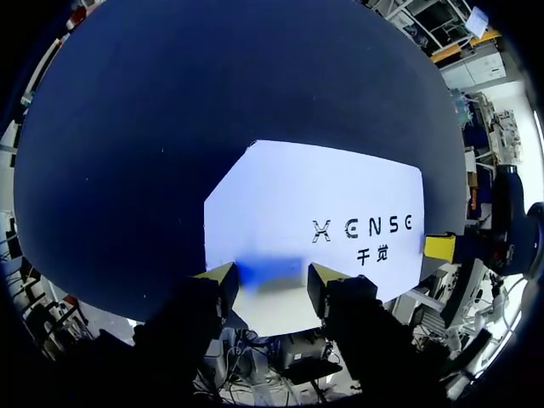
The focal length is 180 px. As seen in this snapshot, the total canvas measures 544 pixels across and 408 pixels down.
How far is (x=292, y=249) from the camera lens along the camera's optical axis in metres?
0.108

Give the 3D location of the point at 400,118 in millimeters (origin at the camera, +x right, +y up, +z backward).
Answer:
(194, 124, -202)

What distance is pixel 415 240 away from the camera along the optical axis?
159mm

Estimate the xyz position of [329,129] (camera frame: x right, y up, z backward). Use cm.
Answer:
(5.7, 7.2, -16.9)

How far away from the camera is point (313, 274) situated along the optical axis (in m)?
0.091

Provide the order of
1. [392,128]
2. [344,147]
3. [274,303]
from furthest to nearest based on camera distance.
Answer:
[392,128]
[344,147]
[274,303]

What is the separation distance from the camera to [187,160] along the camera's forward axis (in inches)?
5.40

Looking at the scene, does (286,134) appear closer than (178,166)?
No

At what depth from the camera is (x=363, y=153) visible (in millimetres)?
180

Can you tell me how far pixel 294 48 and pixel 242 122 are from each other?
0.126m

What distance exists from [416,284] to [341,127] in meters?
0.223

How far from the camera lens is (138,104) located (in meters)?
0.121

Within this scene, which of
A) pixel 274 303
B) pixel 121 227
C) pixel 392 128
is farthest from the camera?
pixel 392 128

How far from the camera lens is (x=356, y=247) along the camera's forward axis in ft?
0.399

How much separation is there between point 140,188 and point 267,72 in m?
0.166

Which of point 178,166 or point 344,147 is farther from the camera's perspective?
point 344,147

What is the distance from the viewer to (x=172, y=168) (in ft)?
0.439

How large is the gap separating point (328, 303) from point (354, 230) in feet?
0.232

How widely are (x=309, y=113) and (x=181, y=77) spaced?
0.448 feet

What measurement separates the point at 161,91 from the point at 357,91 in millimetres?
226

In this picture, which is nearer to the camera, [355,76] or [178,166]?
[178,166]

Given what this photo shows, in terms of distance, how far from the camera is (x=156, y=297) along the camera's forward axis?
130mm

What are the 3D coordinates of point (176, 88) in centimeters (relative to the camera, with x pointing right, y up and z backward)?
(-9.4, 10.7, -13.0)
